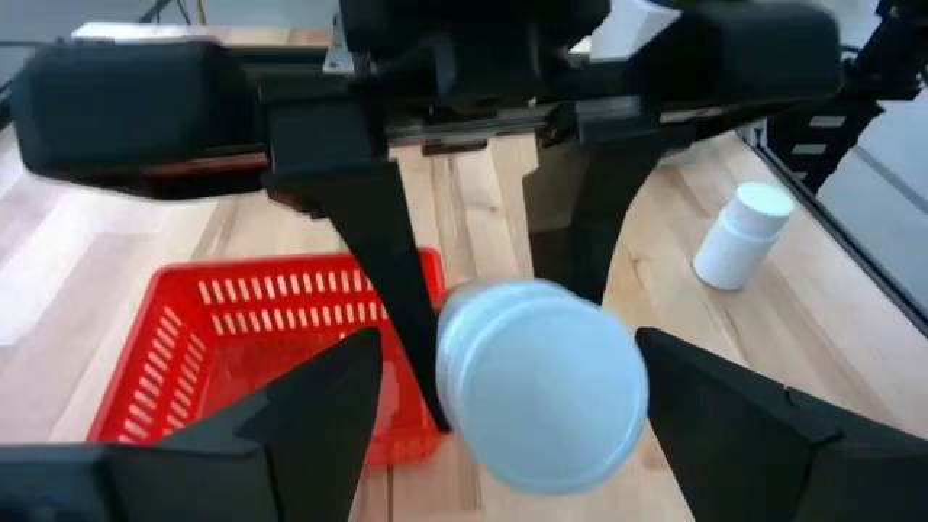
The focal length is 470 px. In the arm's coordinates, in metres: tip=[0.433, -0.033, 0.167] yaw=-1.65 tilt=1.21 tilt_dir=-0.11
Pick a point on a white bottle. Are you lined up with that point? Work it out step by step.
White bottle: pixel (540, 371)
Going straight down, the gripper lands at: (511, 347)
Error right in the picture ≈ 0.001 m
Error up in the picture ≈ -0.018 m
Picture right, in the arm's axes = (cos(yaw), sin(yaw)) = (cos(-1.65), sin(-1.65)) = (-0.079, -0.997)
Picture up, in the arm's axes = (-sin(yaw), cos(yaw)) = (0.997, -0.079)
Move = error right × picture right + error up × picture up = 0.001 × (-0.079, -0.997) + (-0.018) × (0.997, -0.079) = (-0.018, 0.000) m
Goal = tip + move = (0.433, -0.033) + (-0.018, 0.000) = (0.415, -0.033) m
Length of the move = √((-0.018)² + 0.000²) = 0.018 m
Lined up (within 0.02 m)? 0.018 < 0.02, so yes
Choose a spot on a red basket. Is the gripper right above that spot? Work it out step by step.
Red basket: pixel (239, 318)
Going straight down, the gripper lands at: (511, 347)
Error right in the picture ≈ -0.138 m
Error up in the picture ≈ 0.120 m
Picture right, in the arm's axes = (cos(yaw), sin(yaw)) = (cos(-1.65), sin(-1.65)) = (-0.079, -0.997)
Picture up, in the arm's axes = (-sin(yaw), cos(yaw)) = (0.997, -0.079)
Move = error right × picture right + error up × picture up = -0.138 × (-0.079, -0.997) + 0.120 × (0.997, -0.079) = (0.131, 0.128) m
Goal = tip + move = (0.433, -0.033) + (0.131, 0.128) = (0.564, 0.095) m
Length of the move = √(0.131² + 0.128²) = 0.183 m
Lined up (within 0.02 m)? 0.183 ≥ 0.02, so no
